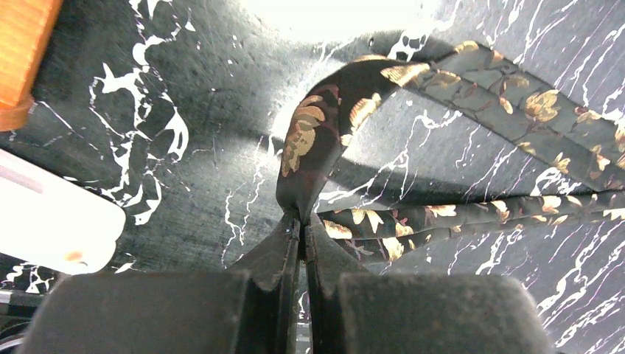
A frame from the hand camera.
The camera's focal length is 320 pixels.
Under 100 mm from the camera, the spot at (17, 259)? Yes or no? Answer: no
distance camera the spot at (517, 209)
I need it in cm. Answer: 27.4 cm
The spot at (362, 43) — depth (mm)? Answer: 183 mm
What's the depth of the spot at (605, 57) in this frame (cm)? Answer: 23.0 cm
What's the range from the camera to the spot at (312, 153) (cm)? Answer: 13.3 cm
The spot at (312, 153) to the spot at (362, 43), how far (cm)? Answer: 8.9 cm
